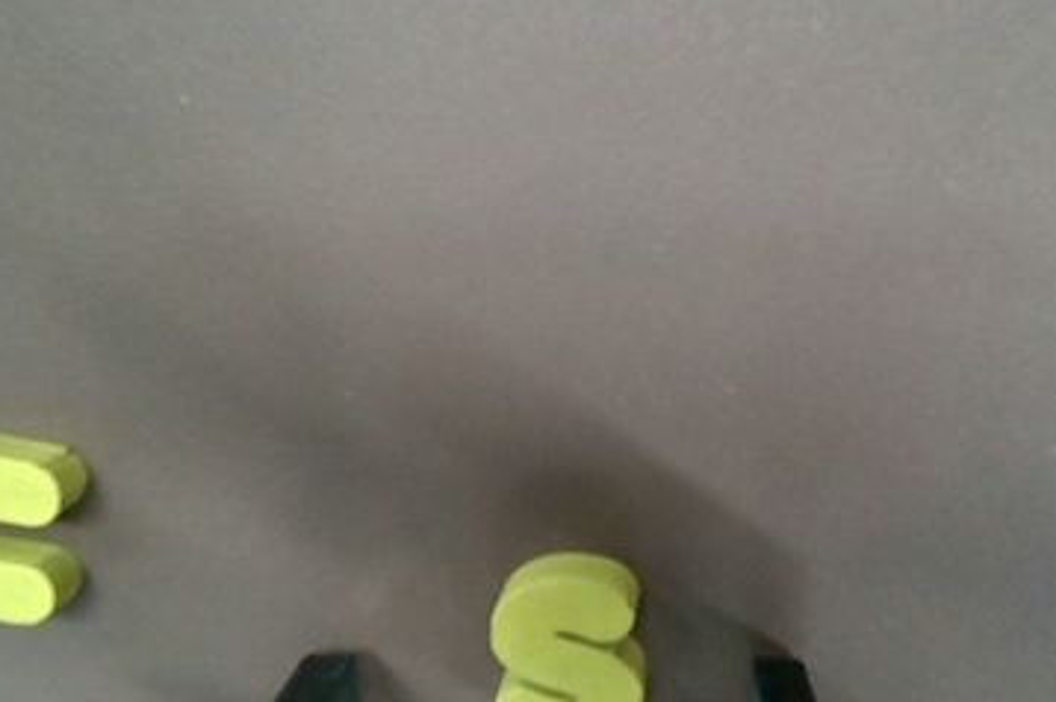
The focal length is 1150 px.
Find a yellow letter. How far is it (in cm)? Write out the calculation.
Pixel: (573, 691)
Edges: (494, 651), (641, 651)
Span in the image = 641 - 494 = 147 px
True span ≈ 1.9 cm
Distance from the camera = focal length × true span / span in the image = 1150 × 1.9 / 147 = 14.9 cm
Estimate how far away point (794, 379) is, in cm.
14.5
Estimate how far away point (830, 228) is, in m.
0.141
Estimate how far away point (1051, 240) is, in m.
0.141
